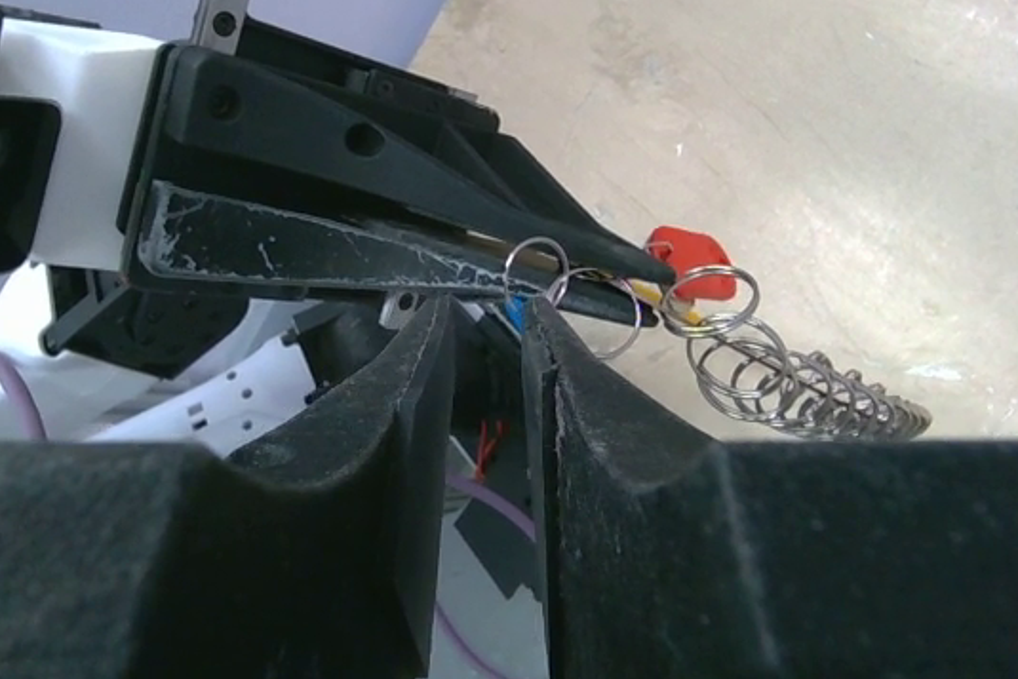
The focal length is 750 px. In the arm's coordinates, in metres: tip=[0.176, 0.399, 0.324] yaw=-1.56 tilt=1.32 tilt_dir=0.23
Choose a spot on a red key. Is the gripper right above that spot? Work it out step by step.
Red key: pixel (689, 250)
Spot straight below the gripper: (892, 425)
Offset right in the image: about 0.013 m, ignoring height (the point only appears left of the landing spot because of the viewpoint)
Offset up in the image: about 0.028 m
Image right, in the arm's axes = (cos(yaw), sin(yaw)) = (cos(-1.56), sin(-1.56)) = (0.011, -1.000)
Image up, in the arm's axes = (-sin(yaw), cos(yaw)) = (1.000, 0.011)
Move = offset right * image right + offset up * image up = 0.013 * (0.011, -1.000) + 0.028 * (1.000, 0.011) = (0.028, -0.013) m
Goal = tip + move = (0.176, 0.399) + (0.028, -0.013) = (0.204, 0.386) m
Length of the move = sqrt(0.028^2 + (-0.013)^2) = 0.031 m
Lined up (within 0.02 m)? 0.031 >= 0.02, so no
